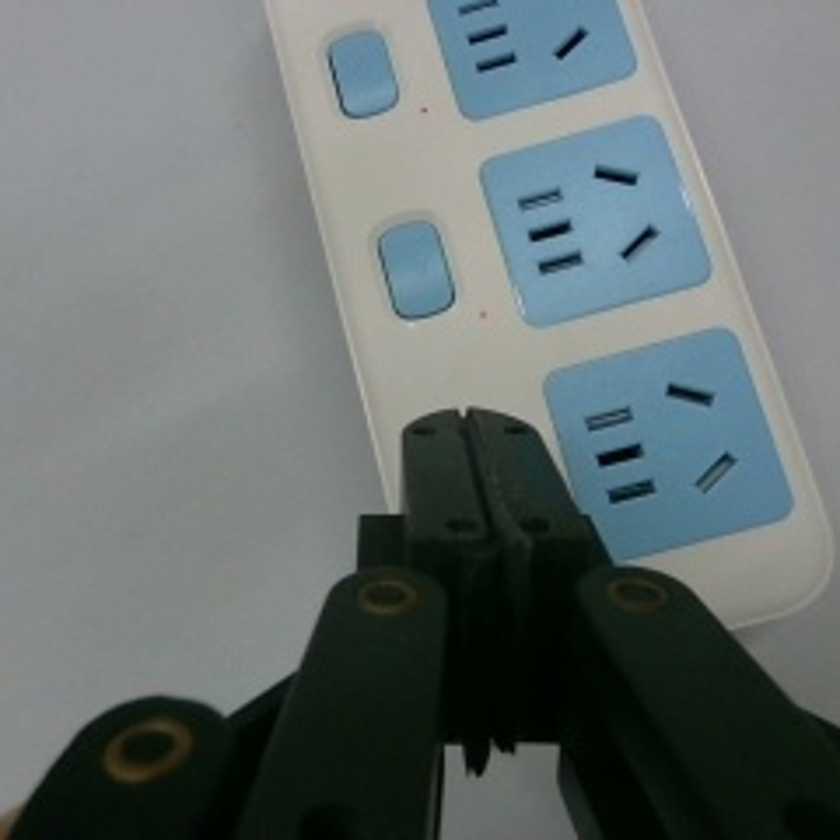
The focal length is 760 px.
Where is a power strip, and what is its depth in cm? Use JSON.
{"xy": [544, 299], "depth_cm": 13.6}
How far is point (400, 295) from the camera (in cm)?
14.0
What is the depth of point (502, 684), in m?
0.079
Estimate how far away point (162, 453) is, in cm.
17.0
